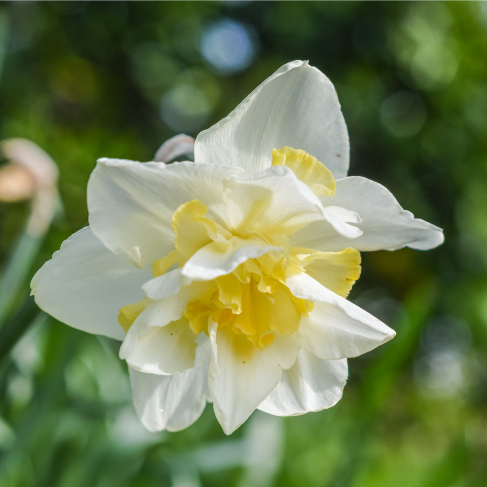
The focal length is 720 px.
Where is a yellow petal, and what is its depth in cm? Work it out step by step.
Pixel: (330, 267)
Edge pixels: (291, 253), (358, 276)
Apparent size = √((358 - 291)² + (276 - 253)²) = 71 px
Actual size ≈ 1.6 cm
Depth = focal length · actual size / apparent size = 720 · 1.6 / 71 = 16.2 cm
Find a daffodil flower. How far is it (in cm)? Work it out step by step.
Pixel: (235, 262)
Edge pixels: (101, 370), (346, 160)
Apparent size = √((346 - 101)² + (370 - 160)²) = 323 px
Actual size ≈ 7.2 cm
Depth = focal length · actual size / apparent size = 720 · 7.2 / 323 = 16.0 cm
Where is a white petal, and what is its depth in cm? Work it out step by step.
Pixel: (280, 123)
Edge pixels: (194, 147), (339, 107)
Apparent size = √((339 - 194)² + (147 - 107)²) = 150 px
Actual size ≈ 3.4 cm
Depth = focal length · actual size / apparent size = 720 · 3.4 / 150 = 16.3 cm
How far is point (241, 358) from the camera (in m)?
0.163
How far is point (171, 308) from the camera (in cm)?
15.2
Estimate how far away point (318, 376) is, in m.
0.171
